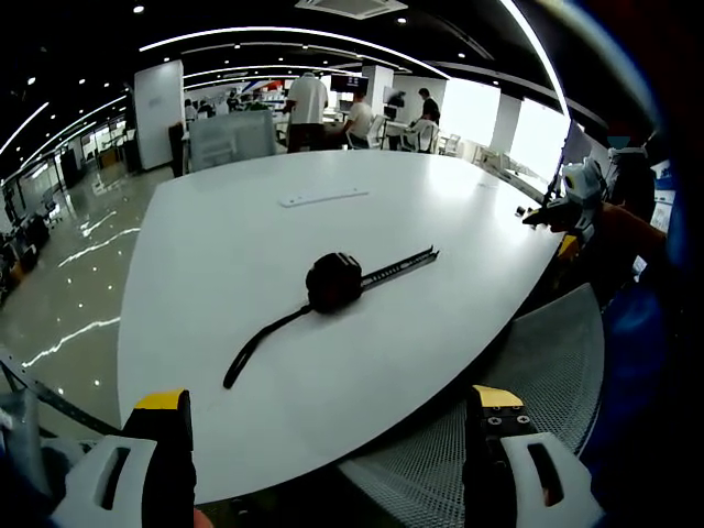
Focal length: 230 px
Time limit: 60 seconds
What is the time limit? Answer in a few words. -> 60 seconds
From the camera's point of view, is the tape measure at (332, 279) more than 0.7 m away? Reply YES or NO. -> NO
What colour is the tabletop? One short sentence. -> The tabletop is white.
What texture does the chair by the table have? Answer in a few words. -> A mesh-like texture
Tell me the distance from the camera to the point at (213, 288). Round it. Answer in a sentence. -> The camera is separated from the point at (213, 288) by 0.37 m.
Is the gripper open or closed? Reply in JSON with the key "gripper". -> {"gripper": "open"}
